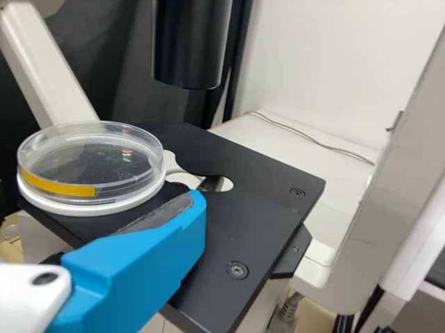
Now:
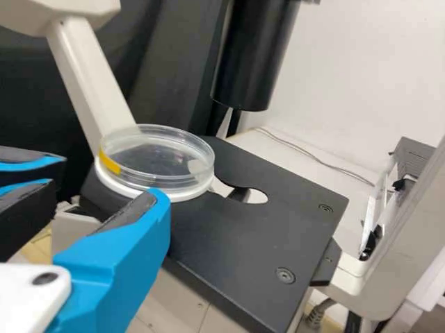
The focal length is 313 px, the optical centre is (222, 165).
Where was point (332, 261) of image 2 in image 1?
[299, 250]
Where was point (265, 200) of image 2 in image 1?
[231, 187]
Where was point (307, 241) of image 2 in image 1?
[270, 230]
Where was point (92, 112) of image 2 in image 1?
[43, 104]
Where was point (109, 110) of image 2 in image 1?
[62, 101]
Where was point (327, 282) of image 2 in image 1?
[290, 273]
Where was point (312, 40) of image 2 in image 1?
[302, 16]
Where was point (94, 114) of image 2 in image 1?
[46, 106]
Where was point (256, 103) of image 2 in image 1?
[202, 81]
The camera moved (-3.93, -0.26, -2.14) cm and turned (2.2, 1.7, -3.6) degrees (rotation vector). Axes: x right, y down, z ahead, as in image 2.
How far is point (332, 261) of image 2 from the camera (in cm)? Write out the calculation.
In image 1: (299, 250)
Lens distortion: small
Without the rotation = (299, 250) rotated by (-2.2, -1.7, 3.6) degrees = (284, 267)
Shift in x = 284 - 332 = -48 px
Pixels from centre = 284 - 222 = 62 px
Depth = (focal length * move right - pixels from centre * move ahead) / shift = (313 * (-3.93) - 62 * (-2.14)) / (-48) = (-1230.09 - (-132.68)) / (-48) = -1097.41 / (-48) = 22.9 cm
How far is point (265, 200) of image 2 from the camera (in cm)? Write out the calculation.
In image 1: (231, 187)
Lens distortion: small
Without the rotation = (231, 187) rotated by (-2.2, -1.7, 3.6) degrees = (220, 199)
Shift in x = 220 - 265 = -45 px
Pixels from centre = 220 - 222 = -2 px
Depth = (focal length * move right - pixels from centre * move ahead) / shift = (313 * (-3.93) - (-2) * (-2.14)) / (-45) = (-1230.09 - 4.28) / (-45) = -1234.37 / (-45) = 27.4 cm
